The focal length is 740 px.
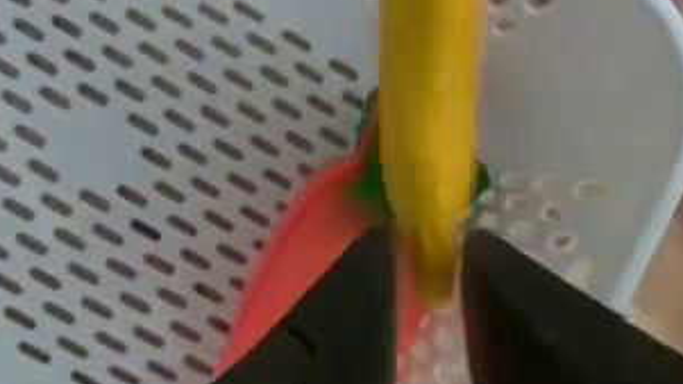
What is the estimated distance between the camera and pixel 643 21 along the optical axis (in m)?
0.12

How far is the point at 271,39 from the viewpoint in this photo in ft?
0.62

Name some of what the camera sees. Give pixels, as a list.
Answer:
- orange carrot [296,276]

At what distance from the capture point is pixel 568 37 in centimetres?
13.7

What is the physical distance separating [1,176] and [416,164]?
124mm

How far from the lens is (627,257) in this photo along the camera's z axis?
0.12m

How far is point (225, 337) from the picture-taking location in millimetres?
191

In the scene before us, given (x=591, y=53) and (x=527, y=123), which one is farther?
(x=527, y=123)

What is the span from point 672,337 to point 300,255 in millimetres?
111

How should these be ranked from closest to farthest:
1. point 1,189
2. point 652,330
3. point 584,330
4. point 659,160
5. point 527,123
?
point 584,330 → point 659,160 → point 527,123 → point 1,189 → point 652,330

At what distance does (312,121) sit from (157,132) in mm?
39

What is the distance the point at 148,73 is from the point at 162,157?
0.070 feet

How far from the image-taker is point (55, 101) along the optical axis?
18.7 cm

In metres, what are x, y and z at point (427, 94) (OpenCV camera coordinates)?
(0.012, -0.013, 0.100)

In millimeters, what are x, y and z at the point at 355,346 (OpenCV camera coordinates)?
(1, 14, 72)

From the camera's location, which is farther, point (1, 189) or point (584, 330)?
point (1, 189)

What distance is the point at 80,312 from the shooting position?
18.7cm

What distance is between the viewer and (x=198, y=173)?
0.619ft
